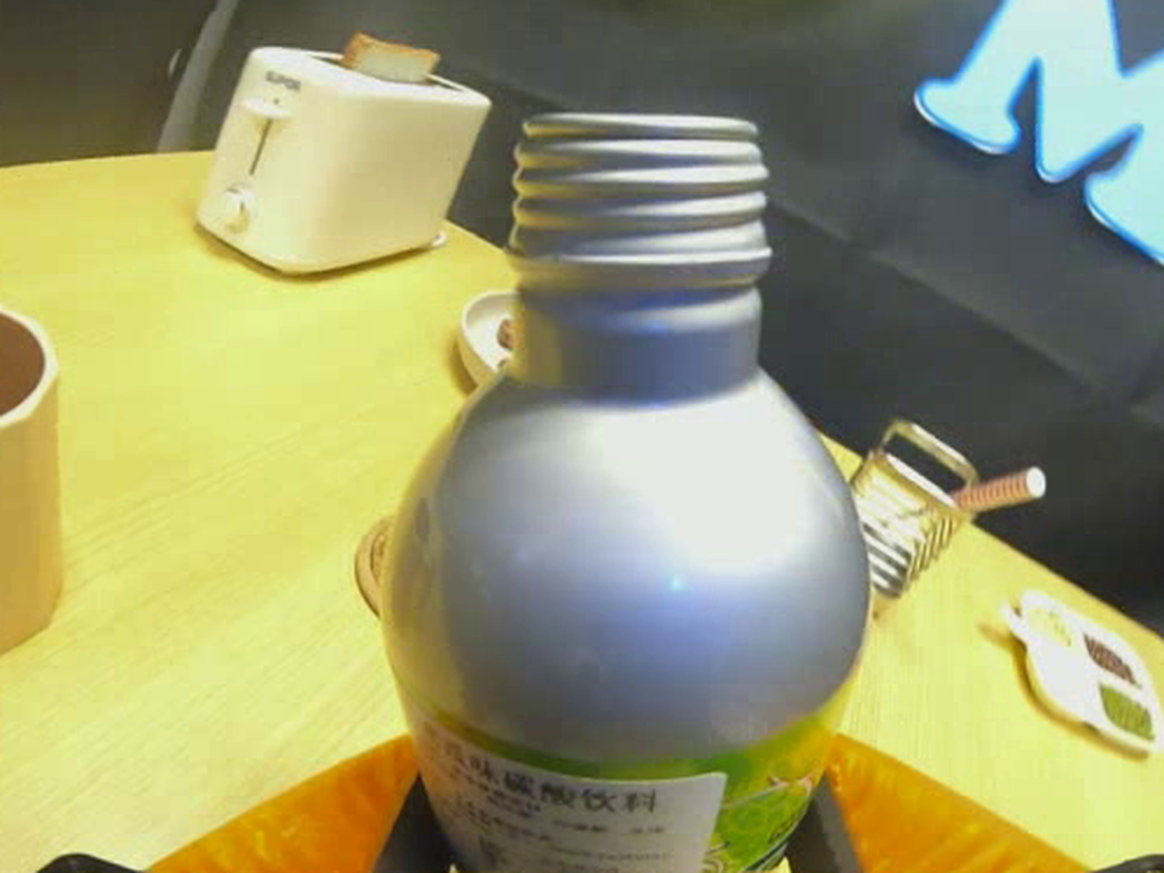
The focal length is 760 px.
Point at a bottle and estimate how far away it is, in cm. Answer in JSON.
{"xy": [626, 563], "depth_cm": 7.5}
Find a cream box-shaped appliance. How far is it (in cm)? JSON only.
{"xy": [346, 143], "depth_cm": 48.5}
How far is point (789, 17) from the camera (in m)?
0.681
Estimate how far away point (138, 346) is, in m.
0.394
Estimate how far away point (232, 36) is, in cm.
93.8
